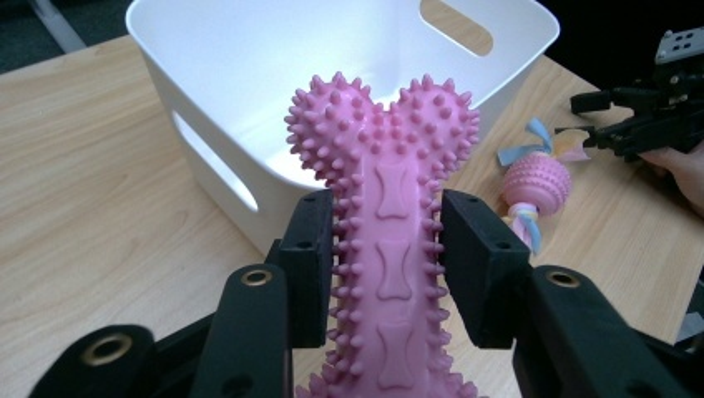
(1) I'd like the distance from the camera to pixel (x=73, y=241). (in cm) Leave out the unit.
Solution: 26.9
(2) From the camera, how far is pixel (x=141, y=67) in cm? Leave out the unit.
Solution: 37.8
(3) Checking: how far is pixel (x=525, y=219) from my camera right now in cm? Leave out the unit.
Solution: 30.0
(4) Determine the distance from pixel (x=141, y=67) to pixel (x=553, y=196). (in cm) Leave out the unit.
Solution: 42.4
